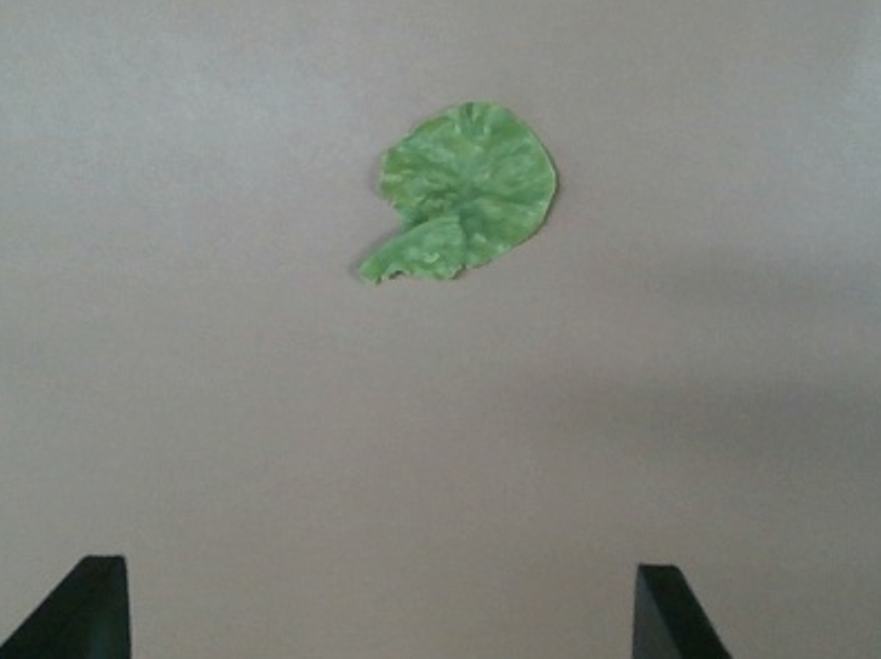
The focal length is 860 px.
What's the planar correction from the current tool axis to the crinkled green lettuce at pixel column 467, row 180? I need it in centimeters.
Right: 2.9 centimeters / up: 9.2 centimeters.

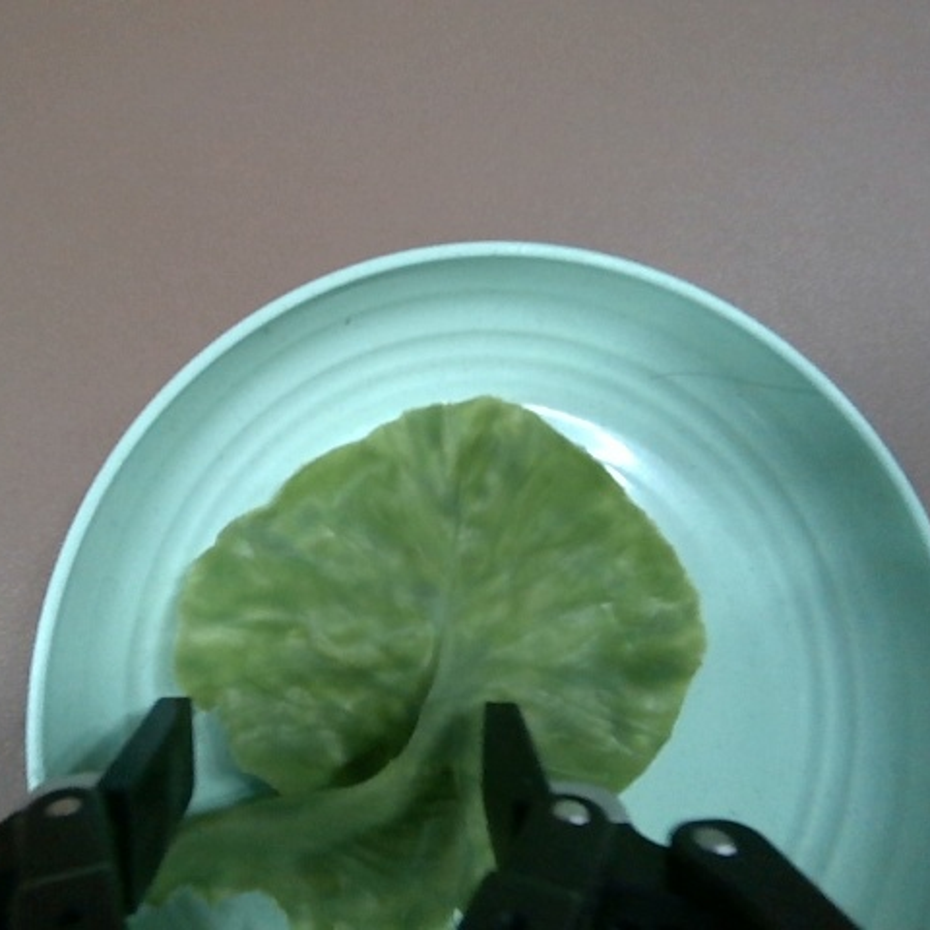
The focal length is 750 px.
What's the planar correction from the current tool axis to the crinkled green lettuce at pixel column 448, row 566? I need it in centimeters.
Right: 2.5 centimeters / up: 4.1 centimeters.

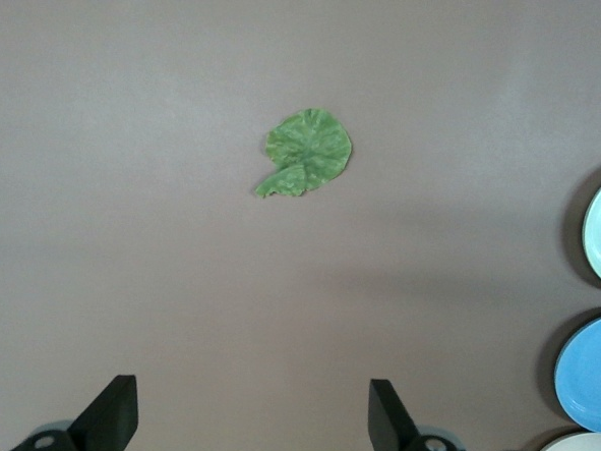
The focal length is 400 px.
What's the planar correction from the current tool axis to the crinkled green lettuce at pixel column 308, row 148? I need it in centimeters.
Right: 5.1 centimeters / up: 16.7 centimeters.

